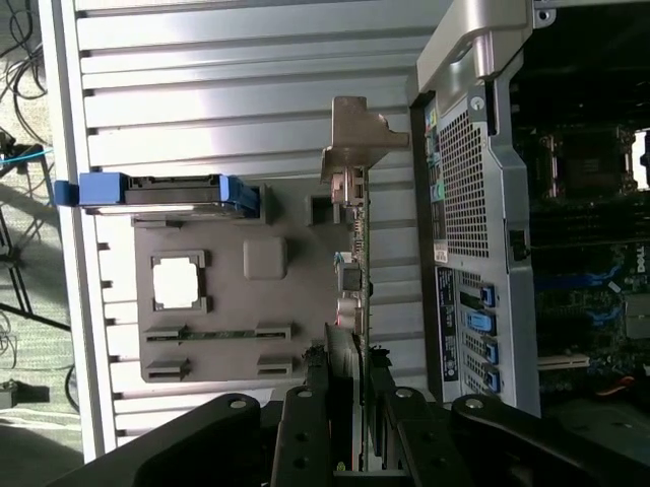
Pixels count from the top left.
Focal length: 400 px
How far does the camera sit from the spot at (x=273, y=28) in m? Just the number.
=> 0.412
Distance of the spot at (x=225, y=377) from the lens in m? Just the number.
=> 0.415
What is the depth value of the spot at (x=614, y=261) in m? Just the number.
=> 0.409
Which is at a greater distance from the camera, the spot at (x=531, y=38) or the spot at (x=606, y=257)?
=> spot at (x=606, y=257)
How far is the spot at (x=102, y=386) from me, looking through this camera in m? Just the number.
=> 0.421
